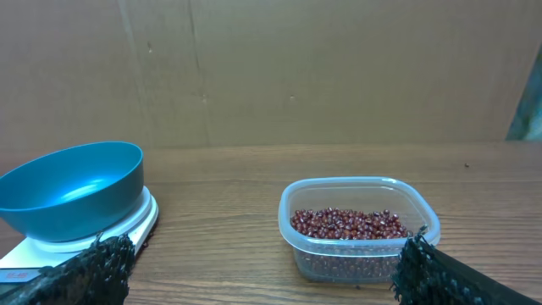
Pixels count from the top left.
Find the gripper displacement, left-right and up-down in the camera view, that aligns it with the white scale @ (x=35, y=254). 11.0 inches to the left, 6.9 inches down
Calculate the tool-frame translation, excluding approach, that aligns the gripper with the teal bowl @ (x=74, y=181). 11.4 inches to the left, 5.4 inches down
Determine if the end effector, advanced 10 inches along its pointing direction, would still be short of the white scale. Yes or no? no
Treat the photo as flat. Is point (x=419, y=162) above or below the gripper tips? above
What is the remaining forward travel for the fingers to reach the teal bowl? 10.8 inches
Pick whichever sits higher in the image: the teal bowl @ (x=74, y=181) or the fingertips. the teal bowl @ (x=74, y=181)
